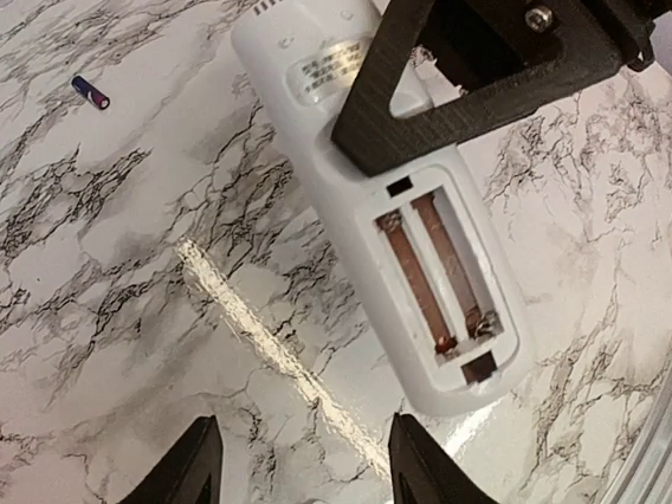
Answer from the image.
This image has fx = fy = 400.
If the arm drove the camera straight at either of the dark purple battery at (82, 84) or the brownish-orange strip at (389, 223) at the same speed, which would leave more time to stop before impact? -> The dark purple battery
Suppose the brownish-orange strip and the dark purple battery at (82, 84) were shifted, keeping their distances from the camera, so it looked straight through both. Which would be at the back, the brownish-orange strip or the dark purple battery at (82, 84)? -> The dark purple battery
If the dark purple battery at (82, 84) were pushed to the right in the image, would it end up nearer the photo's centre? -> Yes
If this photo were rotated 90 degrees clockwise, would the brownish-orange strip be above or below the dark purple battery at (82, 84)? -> Below
